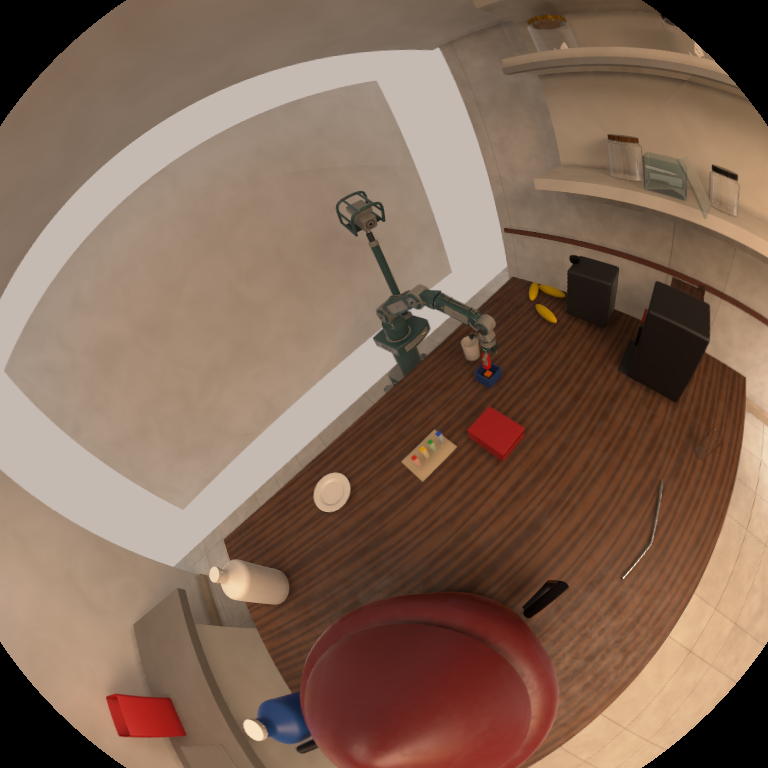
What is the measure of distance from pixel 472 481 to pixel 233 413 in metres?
2.527

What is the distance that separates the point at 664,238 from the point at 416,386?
2096 millimetres

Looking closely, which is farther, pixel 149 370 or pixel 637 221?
pixel 149 370

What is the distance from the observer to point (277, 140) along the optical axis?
1.675 metres

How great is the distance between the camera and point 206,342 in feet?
7.173

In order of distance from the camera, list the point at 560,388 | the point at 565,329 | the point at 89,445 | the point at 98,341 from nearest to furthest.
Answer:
1. the point at 560,388
2. the point at 565,329
3. the point at 98,341
4. the point at 89,445

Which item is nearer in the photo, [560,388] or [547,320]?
[560,388]

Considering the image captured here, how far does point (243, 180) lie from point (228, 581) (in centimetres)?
273.6

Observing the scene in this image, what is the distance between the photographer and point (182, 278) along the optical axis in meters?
1.814

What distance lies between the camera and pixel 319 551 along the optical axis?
3.441ft

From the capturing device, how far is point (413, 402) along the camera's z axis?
4.583 feet

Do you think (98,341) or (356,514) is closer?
(356,514)

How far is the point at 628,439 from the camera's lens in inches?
32.00

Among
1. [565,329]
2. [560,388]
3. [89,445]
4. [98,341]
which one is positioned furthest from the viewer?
[89,445]

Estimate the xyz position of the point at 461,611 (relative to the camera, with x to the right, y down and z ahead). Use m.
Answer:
(0.172, 0.504, 0.457)

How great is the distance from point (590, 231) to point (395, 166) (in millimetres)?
2106

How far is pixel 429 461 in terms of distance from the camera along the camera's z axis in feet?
3.772

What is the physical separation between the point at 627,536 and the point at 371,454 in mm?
1161

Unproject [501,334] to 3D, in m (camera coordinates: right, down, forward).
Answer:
(0.660, -0.278, 1.456)

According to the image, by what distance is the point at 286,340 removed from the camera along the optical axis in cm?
268.1

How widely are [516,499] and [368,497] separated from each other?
61.8 centimetres

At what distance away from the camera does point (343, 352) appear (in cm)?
315.9

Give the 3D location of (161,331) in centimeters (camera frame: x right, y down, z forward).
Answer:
(-195.2, -46.1, 187.3)
